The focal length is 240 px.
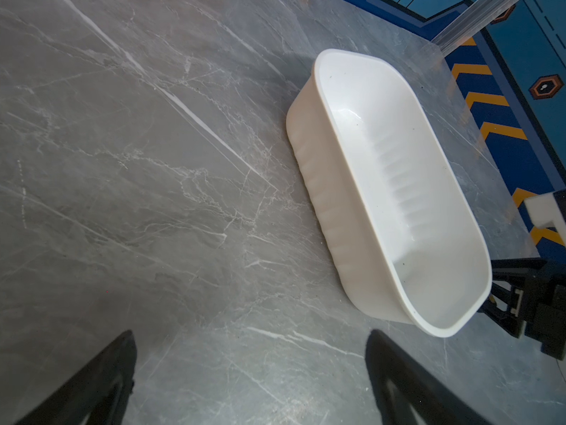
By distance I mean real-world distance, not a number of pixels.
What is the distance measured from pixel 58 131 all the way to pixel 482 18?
35.00 inches

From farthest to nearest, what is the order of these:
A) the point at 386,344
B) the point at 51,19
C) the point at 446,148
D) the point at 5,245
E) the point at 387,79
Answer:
1. the point at 446,148
2. the point at 387,79
3. the point at 51,19
4. the point at 5,245
5. the point at 386,344

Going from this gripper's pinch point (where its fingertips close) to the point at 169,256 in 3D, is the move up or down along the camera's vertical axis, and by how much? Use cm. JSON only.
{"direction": "up", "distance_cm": 2.1}

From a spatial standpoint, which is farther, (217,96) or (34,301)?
(217,96)

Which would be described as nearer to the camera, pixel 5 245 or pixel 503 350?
pixel 5 245

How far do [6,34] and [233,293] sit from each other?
23.5 centimetres

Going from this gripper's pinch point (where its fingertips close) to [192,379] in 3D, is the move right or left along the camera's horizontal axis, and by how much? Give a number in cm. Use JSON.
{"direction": "left", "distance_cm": 4.7}

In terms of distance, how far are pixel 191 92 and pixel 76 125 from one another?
3.78 inches

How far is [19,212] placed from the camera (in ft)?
0.400

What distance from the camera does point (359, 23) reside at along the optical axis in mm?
448

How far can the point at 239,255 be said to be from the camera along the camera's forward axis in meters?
0.189

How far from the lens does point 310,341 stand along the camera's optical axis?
202 mm

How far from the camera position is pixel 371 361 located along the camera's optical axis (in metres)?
0.099

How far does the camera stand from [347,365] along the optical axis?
0.704ft

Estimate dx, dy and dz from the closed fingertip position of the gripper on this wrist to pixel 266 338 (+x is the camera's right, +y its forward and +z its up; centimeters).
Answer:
(-0.1, 8.8, -4.0)

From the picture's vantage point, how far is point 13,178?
0.124 meters

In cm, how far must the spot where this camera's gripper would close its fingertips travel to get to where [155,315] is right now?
8.9

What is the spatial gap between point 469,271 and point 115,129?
35.6 centimetres

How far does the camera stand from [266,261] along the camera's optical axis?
7.91 inches

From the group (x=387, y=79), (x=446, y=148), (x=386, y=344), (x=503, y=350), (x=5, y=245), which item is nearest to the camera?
(x=386, y=344)

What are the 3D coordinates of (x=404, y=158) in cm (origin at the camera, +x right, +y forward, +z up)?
(14.9, 31.5, 6.4)

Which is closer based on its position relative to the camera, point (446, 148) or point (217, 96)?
point (217, 96)

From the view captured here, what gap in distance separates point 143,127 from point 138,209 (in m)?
0.064

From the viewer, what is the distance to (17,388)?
104 millimetres

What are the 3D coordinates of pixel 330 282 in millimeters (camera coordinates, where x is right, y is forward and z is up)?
(43, 231, -62)

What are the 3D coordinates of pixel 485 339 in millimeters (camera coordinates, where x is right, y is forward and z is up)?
(259, 345, -153)

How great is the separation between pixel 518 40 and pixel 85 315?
911 mm
